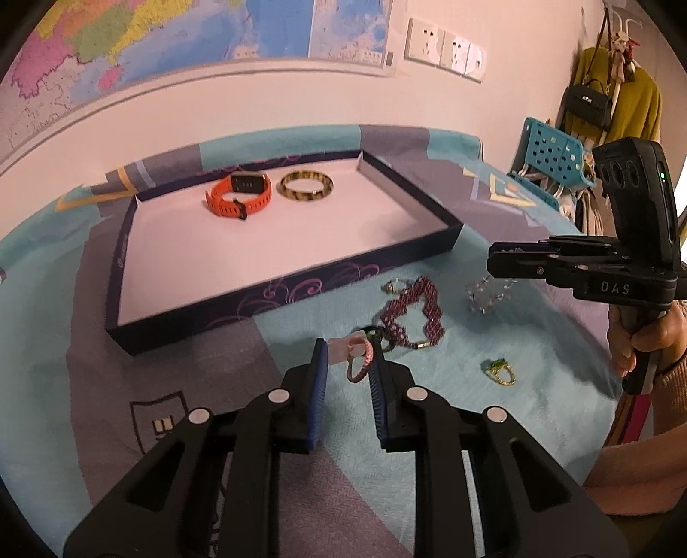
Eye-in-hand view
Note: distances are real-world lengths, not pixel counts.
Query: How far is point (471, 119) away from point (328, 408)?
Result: Estimated: 67.5 cm.
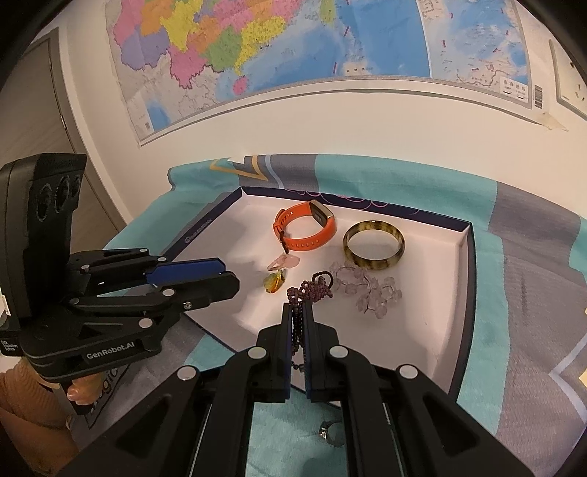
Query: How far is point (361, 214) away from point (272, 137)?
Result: Estimated: 20.7 cm.
